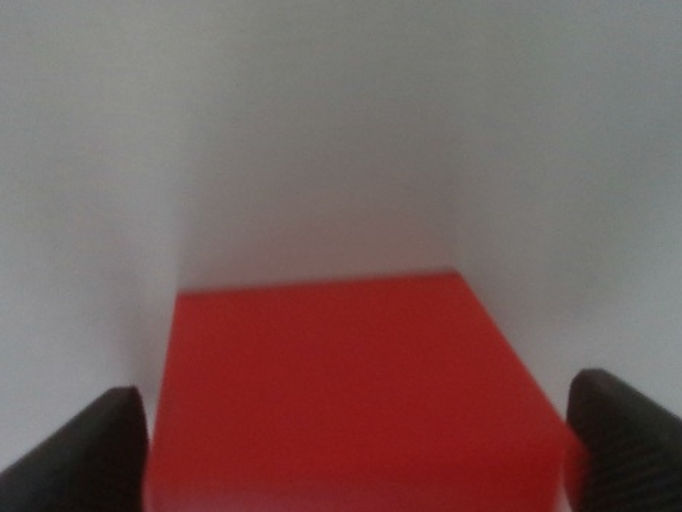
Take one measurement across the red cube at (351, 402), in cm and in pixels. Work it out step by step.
Physical size ≈ 5.8 cm
Endpoints: (160, 402), (547, 402)
Size in pixels = 547 - 160 = 387 px
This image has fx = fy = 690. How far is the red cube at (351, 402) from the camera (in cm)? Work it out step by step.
Distance = focal length · physical size / size in pixels = 690 · 5.8 / 387 = 10.3 cm
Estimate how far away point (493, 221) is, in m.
0.133
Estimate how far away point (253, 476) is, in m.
0.088
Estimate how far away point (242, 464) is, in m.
0.089
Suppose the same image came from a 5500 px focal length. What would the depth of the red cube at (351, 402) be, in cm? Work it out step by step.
Distance = focal length · physical size / size in pixels = 5500 · 5.8 / 387 = 82.4 cm
